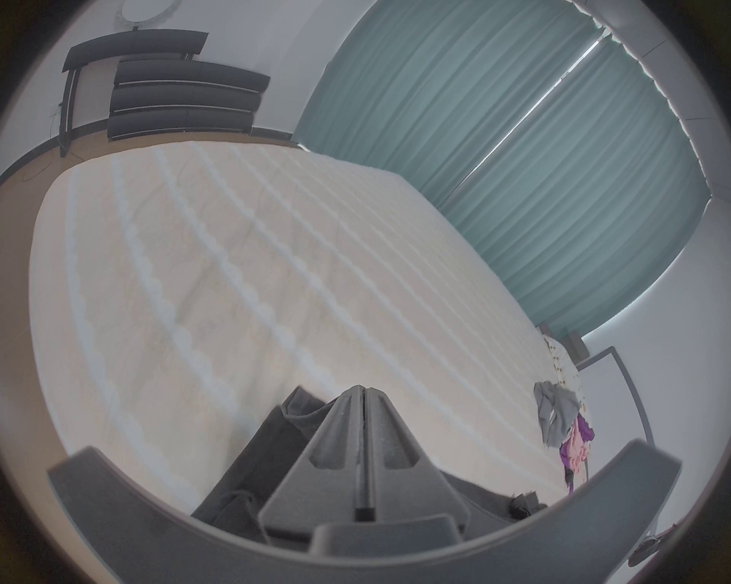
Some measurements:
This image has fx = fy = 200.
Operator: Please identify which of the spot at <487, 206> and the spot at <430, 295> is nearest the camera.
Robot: Going with the spot at <430, 295>.
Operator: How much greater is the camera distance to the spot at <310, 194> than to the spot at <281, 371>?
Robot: 20.5 cm.
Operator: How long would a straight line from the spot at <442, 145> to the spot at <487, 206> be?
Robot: approx 56.3 cm
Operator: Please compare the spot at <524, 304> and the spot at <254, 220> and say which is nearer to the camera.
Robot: The spot at <254, 220>, by the look of it.
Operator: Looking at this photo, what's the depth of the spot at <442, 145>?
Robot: 119.1 cm from the camera.
